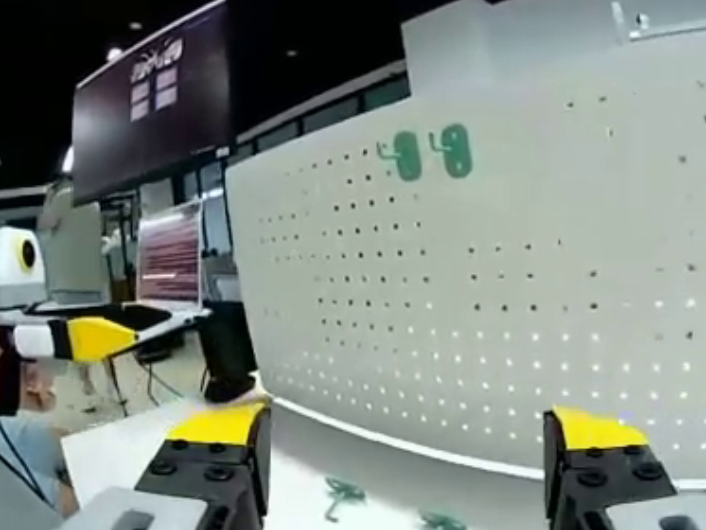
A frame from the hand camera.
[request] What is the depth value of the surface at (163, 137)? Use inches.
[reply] 29.9 in
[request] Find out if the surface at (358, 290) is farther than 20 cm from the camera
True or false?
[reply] true
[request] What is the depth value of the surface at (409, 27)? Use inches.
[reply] 111.6 in
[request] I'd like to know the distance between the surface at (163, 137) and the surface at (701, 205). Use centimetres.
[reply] 88.8 cm
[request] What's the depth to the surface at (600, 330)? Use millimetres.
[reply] 263 mm
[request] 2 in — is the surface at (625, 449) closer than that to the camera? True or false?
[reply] false
